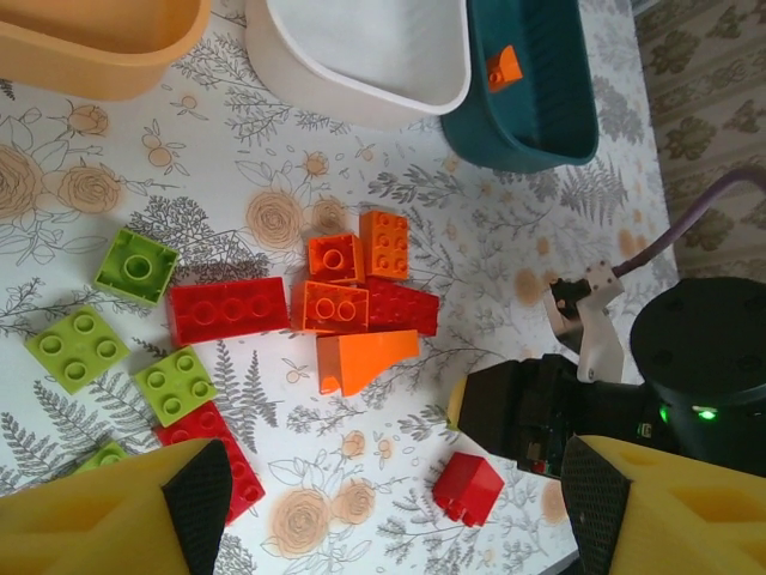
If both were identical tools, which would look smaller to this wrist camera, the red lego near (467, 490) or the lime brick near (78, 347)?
The red lego
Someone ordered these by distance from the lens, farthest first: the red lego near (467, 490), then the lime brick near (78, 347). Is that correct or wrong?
Correct
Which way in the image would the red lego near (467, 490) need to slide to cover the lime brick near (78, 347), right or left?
Left
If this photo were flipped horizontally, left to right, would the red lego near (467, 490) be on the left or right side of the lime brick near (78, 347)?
Left
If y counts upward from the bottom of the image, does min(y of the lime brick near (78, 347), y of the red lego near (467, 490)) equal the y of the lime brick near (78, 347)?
No
